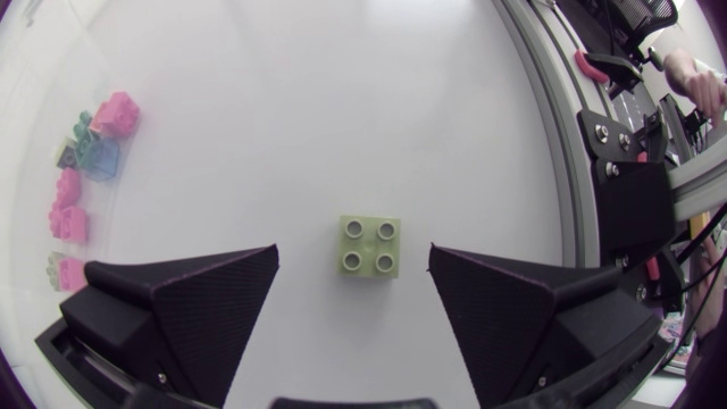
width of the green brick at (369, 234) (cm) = 3.0
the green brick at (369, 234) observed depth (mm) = 128
